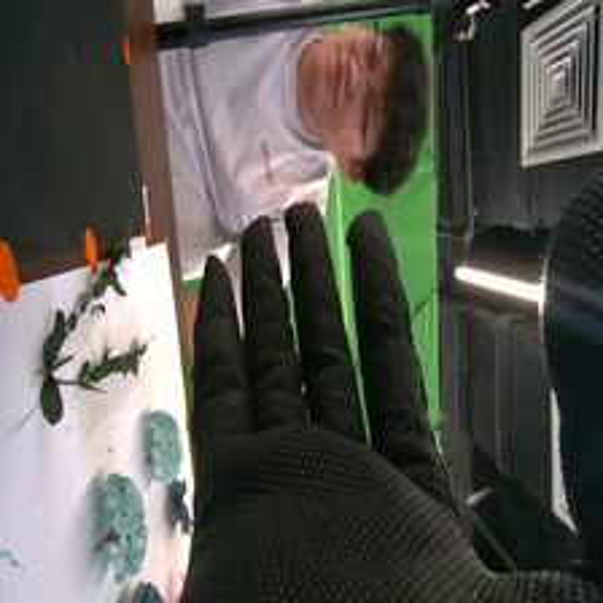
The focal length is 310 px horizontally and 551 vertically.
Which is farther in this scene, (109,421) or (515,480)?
(515,480)

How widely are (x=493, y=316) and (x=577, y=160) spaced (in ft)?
2.25

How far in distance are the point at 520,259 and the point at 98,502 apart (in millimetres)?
2337

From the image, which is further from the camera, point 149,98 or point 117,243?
point 149,98

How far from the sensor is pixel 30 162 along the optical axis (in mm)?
173

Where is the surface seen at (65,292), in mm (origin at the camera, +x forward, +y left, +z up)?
(192, 152, 3)

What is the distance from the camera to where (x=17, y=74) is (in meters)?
0.17

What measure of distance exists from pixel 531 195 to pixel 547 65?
418mm

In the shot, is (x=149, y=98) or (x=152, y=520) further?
(x=149, y=98)

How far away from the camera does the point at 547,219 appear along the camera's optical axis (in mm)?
1793

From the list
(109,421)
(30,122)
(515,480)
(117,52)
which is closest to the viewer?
(30,122)

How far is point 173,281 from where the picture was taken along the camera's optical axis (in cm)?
40.6

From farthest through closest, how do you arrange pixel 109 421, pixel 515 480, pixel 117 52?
1. pixel 515 480
2. pixel 117 52
3. pixel 109 421

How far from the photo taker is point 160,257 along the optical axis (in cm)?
36.3

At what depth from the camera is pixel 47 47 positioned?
196mm

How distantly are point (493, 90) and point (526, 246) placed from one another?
25.10 inches

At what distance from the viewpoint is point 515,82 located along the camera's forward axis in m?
1.92

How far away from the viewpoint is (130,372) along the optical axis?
0.27 metres

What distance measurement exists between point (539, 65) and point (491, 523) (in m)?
1.83

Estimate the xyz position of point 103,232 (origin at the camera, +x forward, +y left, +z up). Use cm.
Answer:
(24.2, 16.1, 3.0)

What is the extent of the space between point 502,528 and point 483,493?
6.82 inches

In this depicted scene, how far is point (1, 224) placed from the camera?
0.491 ft

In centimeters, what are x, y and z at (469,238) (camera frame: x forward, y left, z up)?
(228.7, -124.9, 26.0)
